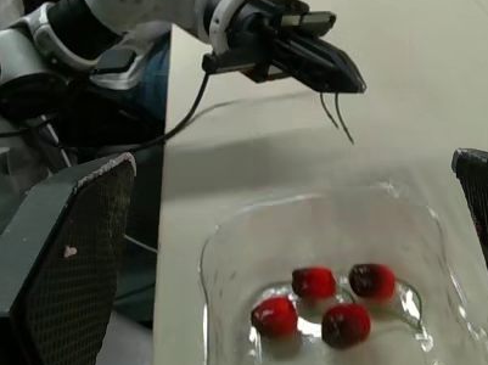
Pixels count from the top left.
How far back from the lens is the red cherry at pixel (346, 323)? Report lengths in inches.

12 inches

